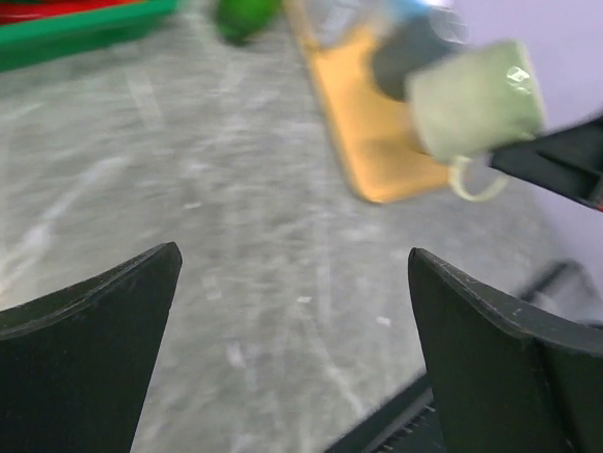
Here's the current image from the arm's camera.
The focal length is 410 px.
(1) From fingertips to the mug seen at (476, 102), what's the distance? Measure in inches.
Solution: 9.2
(2) How far must you still advance to be level with the yellow tray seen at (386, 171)? Measure in inches.
Solution: 11.2
(3) How far are the fingers' ends from the green crate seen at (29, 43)? Measure in inches.
Solution: 10.5
(4) In the left-right direction, how far is the yellow tray from the fingers? Measure in inches.
Solution: 4.0 right
